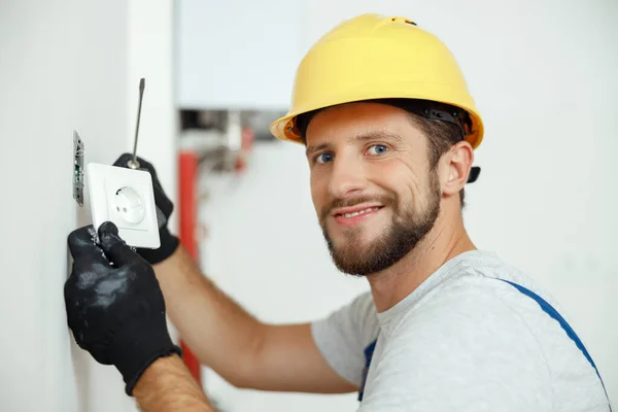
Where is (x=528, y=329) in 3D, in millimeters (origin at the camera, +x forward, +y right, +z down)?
(918, 310, 174)

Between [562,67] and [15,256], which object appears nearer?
[15,256]

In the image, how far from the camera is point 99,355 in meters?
0.92

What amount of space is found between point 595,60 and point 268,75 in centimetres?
124

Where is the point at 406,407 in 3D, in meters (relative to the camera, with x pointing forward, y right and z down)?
(0.82, 0.12, 0.25)

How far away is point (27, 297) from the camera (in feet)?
2.26

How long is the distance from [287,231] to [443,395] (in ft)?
5.50

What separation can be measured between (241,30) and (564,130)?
1.25 metres

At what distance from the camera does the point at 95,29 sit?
101cm

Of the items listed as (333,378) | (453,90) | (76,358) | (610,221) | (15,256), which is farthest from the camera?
(610,221)

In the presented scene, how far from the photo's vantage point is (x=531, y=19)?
2453mm

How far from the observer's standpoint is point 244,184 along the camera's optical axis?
2.49 meters

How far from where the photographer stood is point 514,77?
2.46m

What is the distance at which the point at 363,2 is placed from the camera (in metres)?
2.48

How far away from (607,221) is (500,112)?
22.4 inches

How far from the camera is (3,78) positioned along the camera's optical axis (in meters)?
0.62

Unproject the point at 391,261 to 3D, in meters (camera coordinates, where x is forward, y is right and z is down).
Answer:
(1.21, 0.15, 0.10)

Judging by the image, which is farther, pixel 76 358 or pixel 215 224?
pixel 215 224

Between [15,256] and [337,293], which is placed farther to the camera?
[337,293]

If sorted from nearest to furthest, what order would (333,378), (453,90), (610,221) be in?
(453,90) < (333,378) < (610,221)

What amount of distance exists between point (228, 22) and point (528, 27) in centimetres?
113

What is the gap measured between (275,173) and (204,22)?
0.62 metres

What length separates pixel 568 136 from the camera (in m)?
2.43
